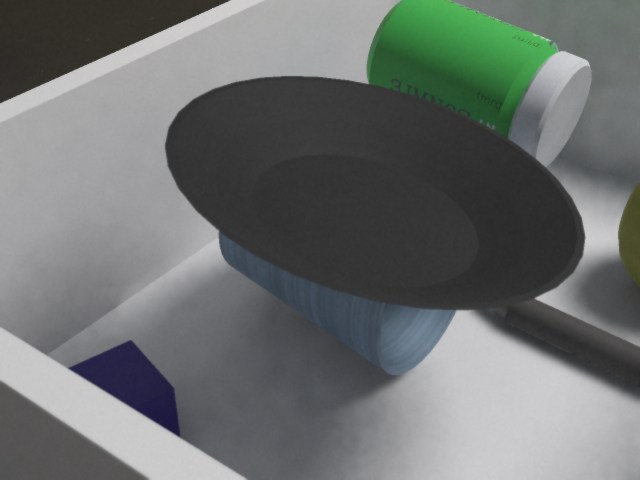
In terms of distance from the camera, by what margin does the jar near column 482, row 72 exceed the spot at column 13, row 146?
2.3 inches
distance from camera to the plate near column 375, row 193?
14.1 inches
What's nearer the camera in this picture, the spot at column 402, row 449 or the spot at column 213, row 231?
the spot at column 402, row 449
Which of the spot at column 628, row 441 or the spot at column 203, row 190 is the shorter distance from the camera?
the spot at column 203, row 190
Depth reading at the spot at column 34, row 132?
14.6 inches
